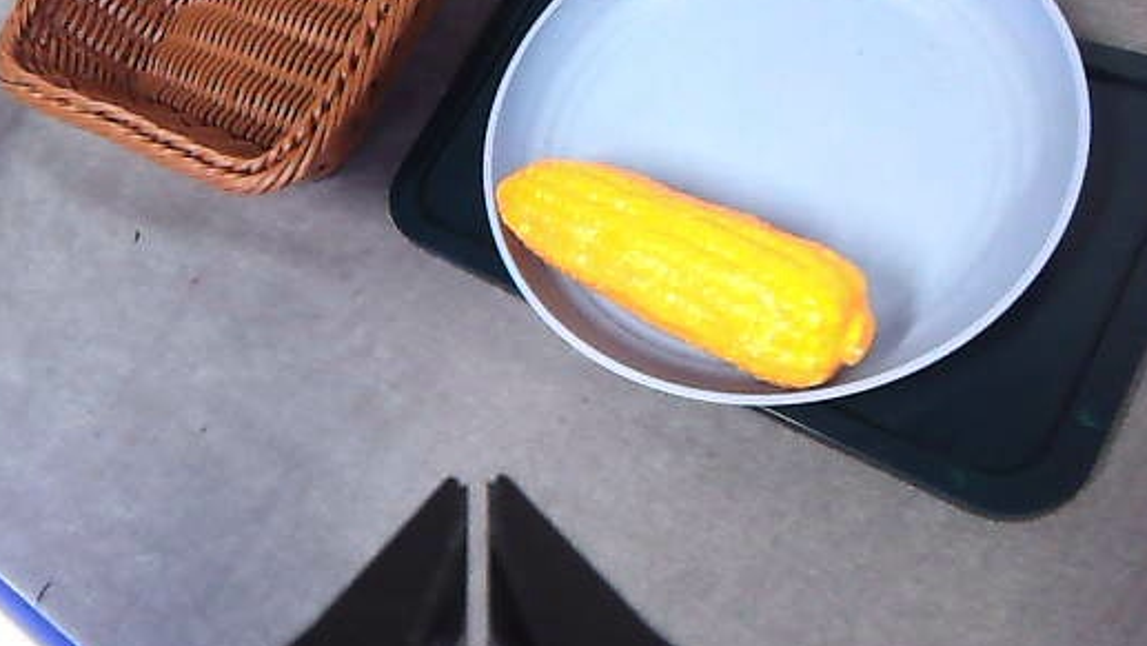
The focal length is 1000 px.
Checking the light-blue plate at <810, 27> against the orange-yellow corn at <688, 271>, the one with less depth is the orange-yellow corn.
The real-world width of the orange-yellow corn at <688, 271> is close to 43mm.
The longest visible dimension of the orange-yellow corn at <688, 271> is 133mm.
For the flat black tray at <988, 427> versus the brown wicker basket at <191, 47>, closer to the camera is the flat black tray.
